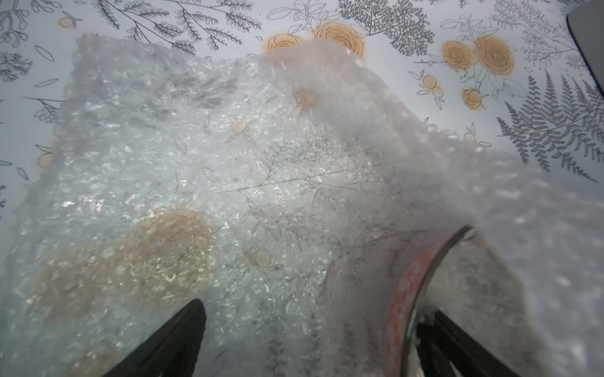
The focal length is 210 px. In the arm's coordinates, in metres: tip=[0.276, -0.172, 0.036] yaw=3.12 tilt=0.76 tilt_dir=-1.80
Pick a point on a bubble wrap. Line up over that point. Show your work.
Bubble wrap: at (252, 185)
Spot straight below the gripper: (297, 296)
Error right in the picture ≈ -0.027 m
Error up in the picture ≈ 0.057 m
Picture right, in the arm's axes = (cos(yaw), sin(yaw)) = (cos(3.12), sin(3.12)) = (-1.000, 0.022)
Picture up, in the arm's axes = (-sin(yaw), cos(yaw)) = (-0.022, -1.000)
Move = error right · picture right + error up · picture up = -0.027 · (-1.000, 0.022) + 0.057 · (-0.022, -1.000) = (0.026, -0.058) m
Target = tip + move = (0.276, -0.172) + (0.026, -0.058) = (0.302, -0.230) m
Length of the move = √(0.026² + (-0.058)²) = 0.064 m
Lined up before the move (within 0.02 m)? 0.064 ≥ 0.02, so no
